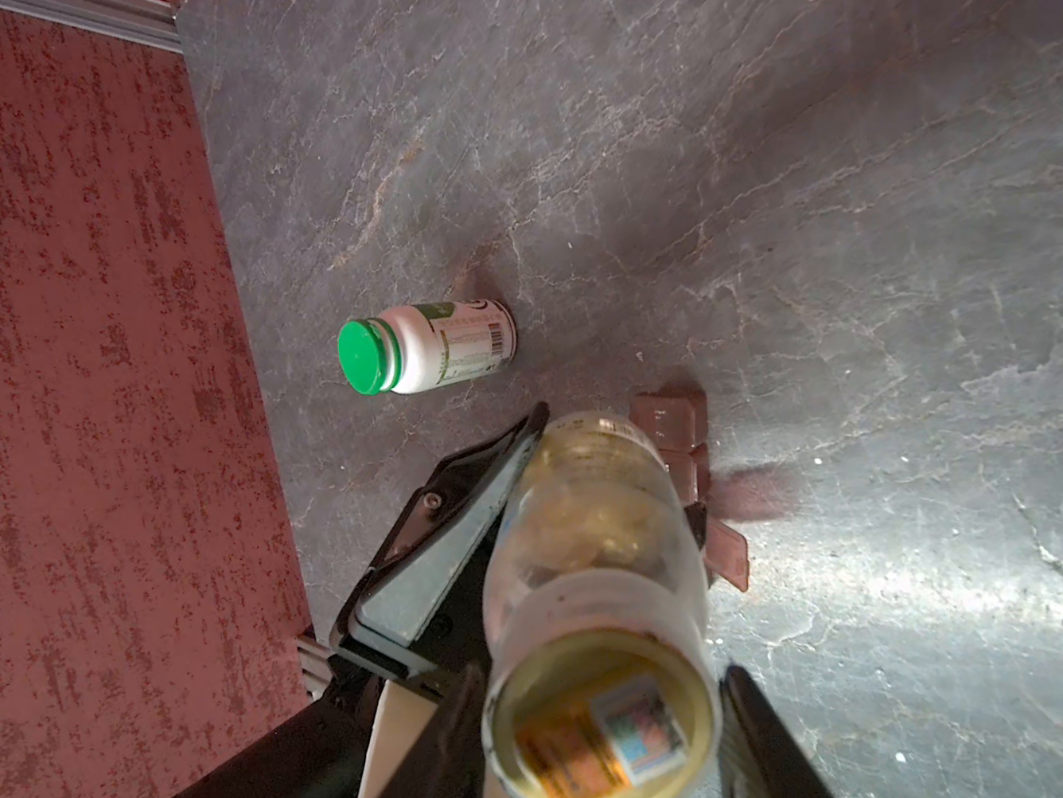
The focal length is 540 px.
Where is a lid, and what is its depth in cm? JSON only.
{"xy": [363, 352], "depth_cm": 30.3}
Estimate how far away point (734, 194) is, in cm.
27.3
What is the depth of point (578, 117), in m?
0.32
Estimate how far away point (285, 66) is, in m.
0.49
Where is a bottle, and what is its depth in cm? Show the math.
Position in the image: (416, 348)
Endpoints: (340, 360), (515, 331)
Span in pixels = sqrt((515 - 340)^2 + (360 - 331)^2) = 177 px
Actual span ≈ 11.1 cm
Depth = focal length * actual span / span in pixels = 540 * 11.1 / 177 = 33.9 cm
